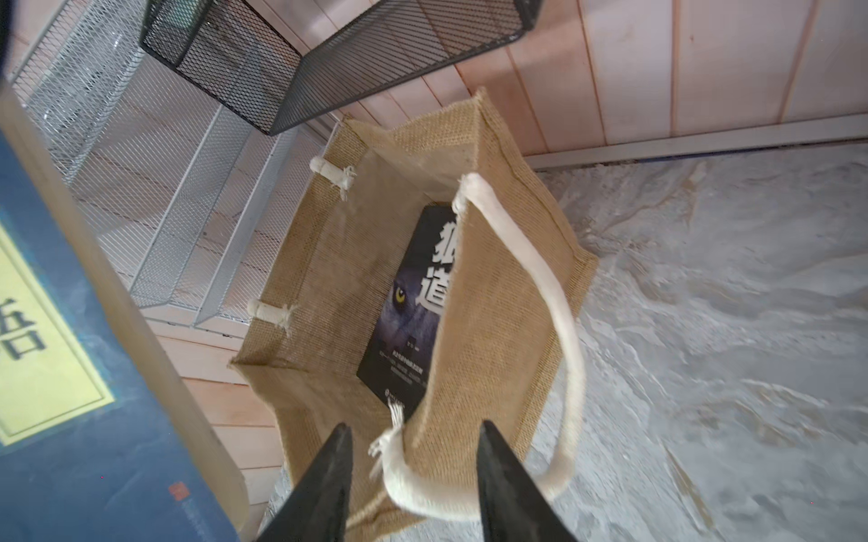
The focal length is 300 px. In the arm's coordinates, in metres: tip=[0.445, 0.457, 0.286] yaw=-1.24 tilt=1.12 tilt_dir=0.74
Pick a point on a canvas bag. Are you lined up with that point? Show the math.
Canvas bag: at (495, 360)
Going straight down, the gripper lands at: (562, 446)
Offset right in the image ≈ -0.038 m
Offset up in the image ≈ 0.055 m
Image right, in the arm's axes = (cos(yaw), sin(yaw)) = (cos(-1.24), sin(-1.24)) = (0.325, -0.946)
Image up, in the arm's axes = (-sin(yaw), cos(yaw)) = (0.946, 0.325)
Move = offset right · image right + offset up · image up = -0.038 · (0.325, -0.946) + 0.055 · (0.946, 0.325) = (0.040, 0.054) m
Target = tip + move = (0.445, 0.457) + (0.040, 0.054) = (0.485, 0.511) m
Distance to move = √(0.040² + 0.054²) = 0.067 m
Lined up (within 0.02 m)? 0.067 ≥ 0.02, so no
